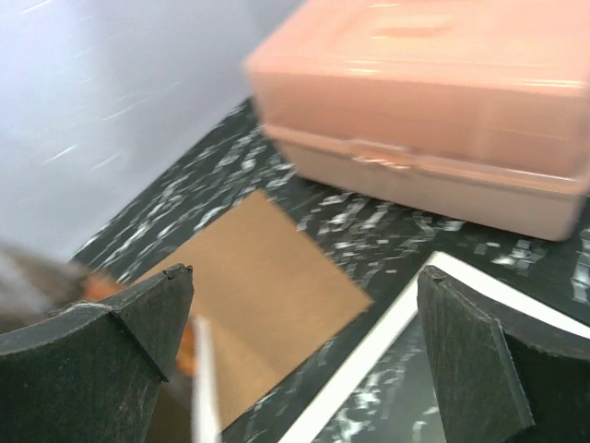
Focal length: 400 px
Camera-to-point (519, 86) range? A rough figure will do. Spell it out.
thirty-two centimetres

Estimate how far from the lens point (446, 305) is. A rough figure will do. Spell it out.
eleven centimetres

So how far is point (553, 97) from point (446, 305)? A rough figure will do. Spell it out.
twenty-nine centimetres

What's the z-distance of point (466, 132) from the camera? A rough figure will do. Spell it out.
thirty-eight centimetres

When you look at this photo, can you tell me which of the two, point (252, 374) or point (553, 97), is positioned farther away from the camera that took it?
point (252, 374)

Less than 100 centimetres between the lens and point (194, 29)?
yep

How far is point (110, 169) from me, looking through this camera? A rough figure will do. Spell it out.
seventy-eight centimetres

